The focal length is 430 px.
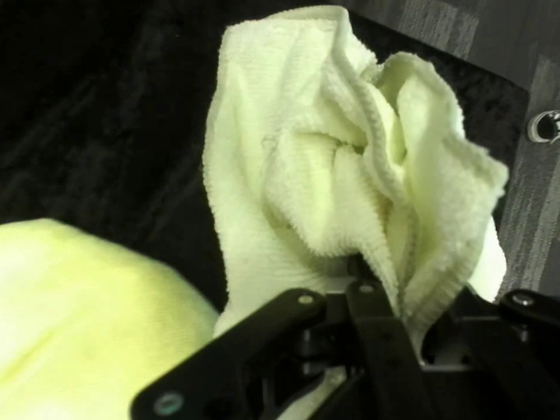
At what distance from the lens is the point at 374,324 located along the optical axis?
0.330 feet

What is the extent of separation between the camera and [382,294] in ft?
0.404

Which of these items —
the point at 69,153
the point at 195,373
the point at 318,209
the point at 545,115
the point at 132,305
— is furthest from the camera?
the point at 545,115

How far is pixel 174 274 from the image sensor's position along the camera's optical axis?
0.227 meters

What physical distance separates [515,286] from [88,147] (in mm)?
1374

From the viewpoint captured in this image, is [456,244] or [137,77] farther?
[137,77]

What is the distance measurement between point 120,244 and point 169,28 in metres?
0.133

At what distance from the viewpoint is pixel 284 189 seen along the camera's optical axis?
0.148m

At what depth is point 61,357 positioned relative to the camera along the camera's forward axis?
0.680 ft

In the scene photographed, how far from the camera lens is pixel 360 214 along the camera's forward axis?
13.8 centimetres

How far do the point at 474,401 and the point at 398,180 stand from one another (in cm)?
7.1

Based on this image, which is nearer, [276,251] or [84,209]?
[276,251]

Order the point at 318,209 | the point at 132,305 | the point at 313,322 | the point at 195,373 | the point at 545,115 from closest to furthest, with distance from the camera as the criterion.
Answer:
the point at 195,373 → the point at 313,322 → the point at 318,209 → the point at 132,305 → the point at 545,115

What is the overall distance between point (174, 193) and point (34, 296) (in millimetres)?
90

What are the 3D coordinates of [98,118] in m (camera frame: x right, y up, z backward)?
(-0.104, 0.053, -0.255)

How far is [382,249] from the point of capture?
0.131 m

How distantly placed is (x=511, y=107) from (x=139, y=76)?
0.260m

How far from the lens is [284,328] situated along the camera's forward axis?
0.351ft

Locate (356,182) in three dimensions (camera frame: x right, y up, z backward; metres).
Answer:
(0.026, 0.009, -0.143)

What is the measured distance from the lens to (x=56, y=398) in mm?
200

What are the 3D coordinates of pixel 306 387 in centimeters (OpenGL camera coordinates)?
(0.7, -5.0, -11.9)

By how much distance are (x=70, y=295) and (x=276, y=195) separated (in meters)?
0.127

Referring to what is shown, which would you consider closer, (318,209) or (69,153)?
(318,209)
